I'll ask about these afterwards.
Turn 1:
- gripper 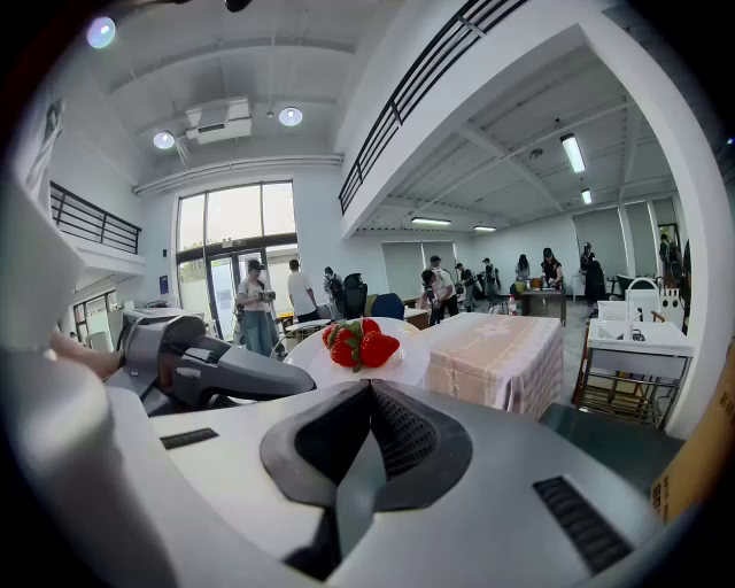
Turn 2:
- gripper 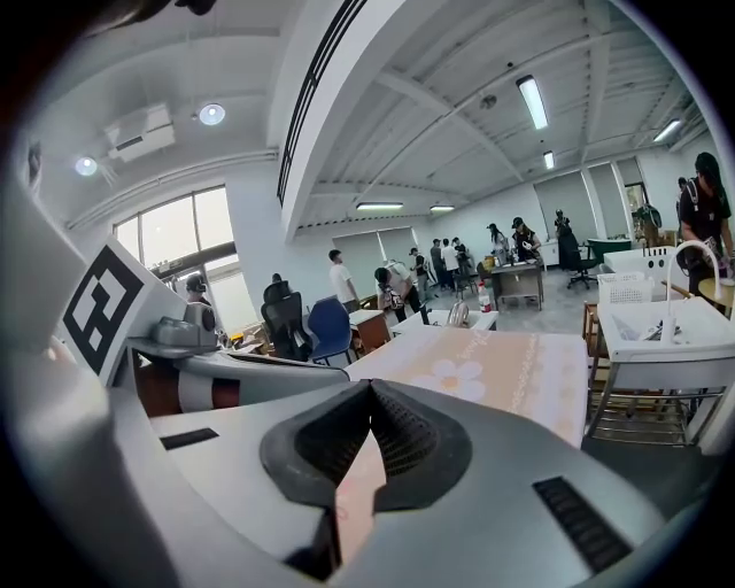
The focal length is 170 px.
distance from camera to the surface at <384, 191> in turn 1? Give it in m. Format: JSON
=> {"value_m": 2.38}
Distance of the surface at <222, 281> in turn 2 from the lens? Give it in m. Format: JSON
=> {"value_m": 3.43}
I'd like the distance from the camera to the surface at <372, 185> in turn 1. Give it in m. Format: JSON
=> {"value_m": 2.51}
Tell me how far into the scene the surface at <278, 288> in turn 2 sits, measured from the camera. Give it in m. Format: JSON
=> {"value_m": 1.53}
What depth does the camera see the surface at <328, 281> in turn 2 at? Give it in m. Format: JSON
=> {"value_m": 4.44}
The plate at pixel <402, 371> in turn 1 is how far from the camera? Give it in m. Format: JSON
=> {"value_m": 0.15}
